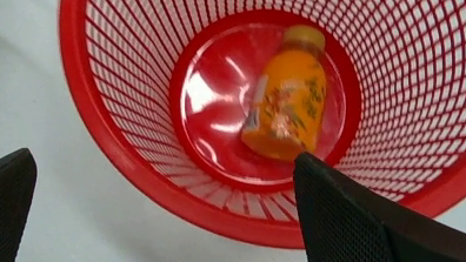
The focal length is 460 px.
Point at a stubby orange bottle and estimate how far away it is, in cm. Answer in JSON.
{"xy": [285, 102], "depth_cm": 36.9}
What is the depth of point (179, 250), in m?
0.424
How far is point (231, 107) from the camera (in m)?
0.434
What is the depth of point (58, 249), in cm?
43.4
